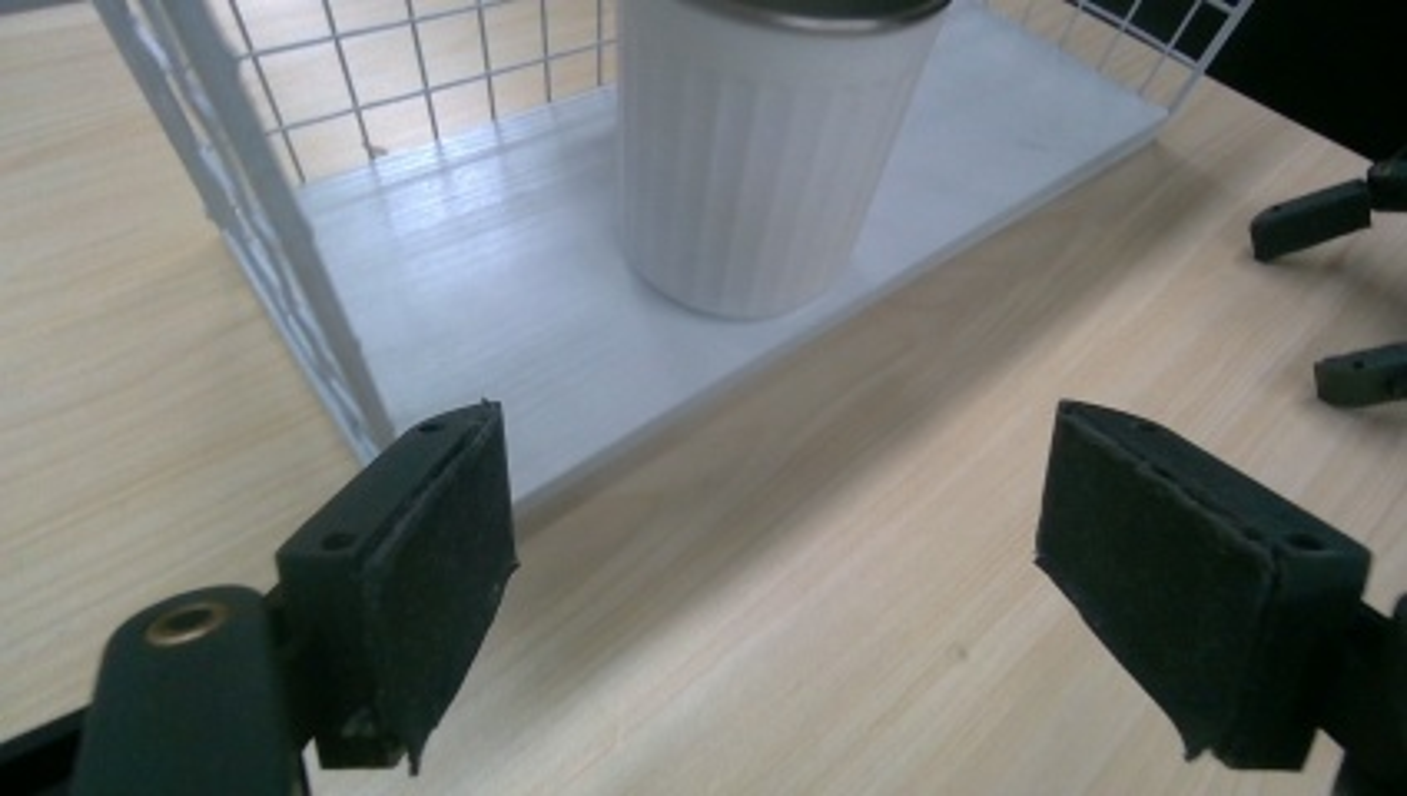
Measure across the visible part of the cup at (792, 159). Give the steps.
Physical span ≈ 7.5 cm
Edge pixels: (622, 159), (887, 159)
Apparent span = 887 - 622 = 265 px
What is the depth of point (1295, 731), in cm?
6.5
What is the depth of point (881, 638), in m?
0.196
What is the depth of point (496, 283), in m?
0.237
